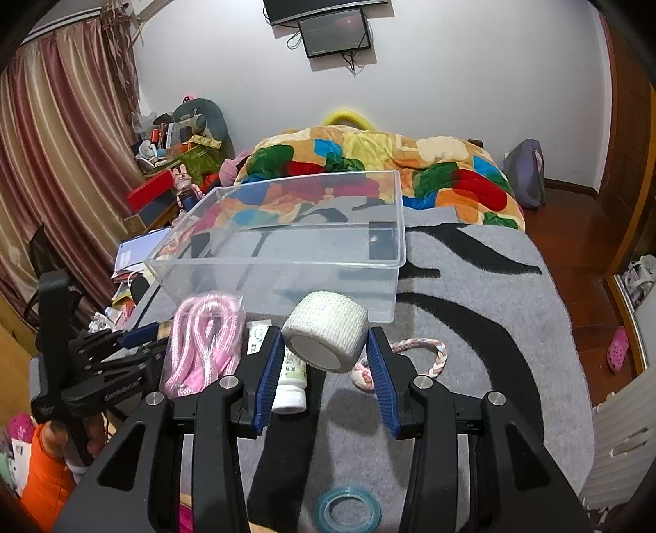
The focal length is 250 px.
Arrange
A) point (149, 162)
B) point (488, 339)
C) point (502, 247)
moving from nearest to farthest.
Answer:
1. point (488, 339)
2. point (502, 247)
3. point (149, 162)

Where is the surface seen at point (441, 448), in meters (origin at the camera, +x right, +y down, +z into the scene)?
(0.030, 0.044, 0.047)

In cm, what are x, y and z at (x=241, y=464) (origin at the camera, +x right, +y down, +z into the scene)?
(-5.8, 14.0, 13.9)

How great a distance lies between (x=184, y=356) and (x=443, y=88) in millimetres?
1772

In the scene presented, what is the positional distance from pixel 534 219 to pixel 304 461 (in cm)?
170.6

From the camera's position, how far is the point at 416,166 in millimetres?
703

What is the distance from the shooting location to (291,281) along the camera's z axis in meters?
0.196

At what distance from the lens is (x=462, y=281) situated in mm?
222

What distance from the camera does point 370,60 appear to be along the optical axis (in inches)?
43.98

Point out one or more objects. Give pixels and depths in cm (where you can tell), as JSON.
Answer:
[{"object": "blue tape ring", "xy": [348, 511]}, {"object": "braided ring", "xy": [413, 361]}, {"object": "clear plastic bin", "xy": [286, 263]}, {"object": "white bandage roll", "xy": [325, 336], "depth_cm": 10.2}]

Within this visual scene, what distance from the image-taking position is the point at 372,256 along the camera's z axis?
0.273 metres

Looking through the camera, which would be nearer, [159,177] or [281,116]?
[159,177]

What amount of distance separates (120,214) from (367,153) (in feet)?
5.430

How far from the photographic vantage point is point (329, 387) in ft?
0.582

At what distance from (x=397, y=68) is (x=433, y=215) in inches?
51.82

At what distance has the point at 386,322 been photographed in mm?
209

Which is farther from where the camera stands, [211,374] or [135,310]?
[135,310]

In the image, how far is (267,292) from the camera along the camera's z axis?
214 mm
